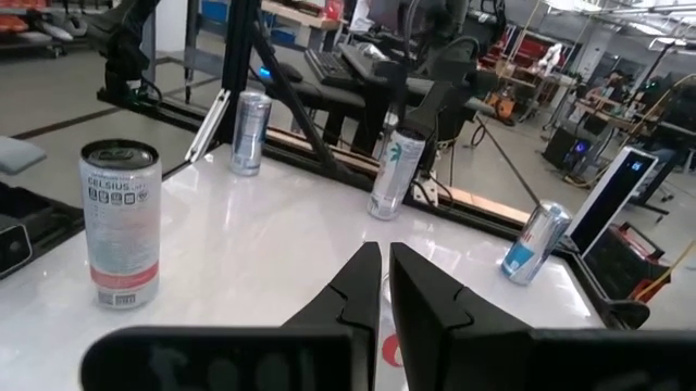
If a cloth were dragged sideways across the view toward the left, which would be the final one it met, the silver can at <255, 102> or the drink can at <405, 148>?
the silver can
If the drink can at <405, 148> were pushed sideways until it fit snugly against the silver can at <255, 102>, which way would it travel in the photo, left or right?
left
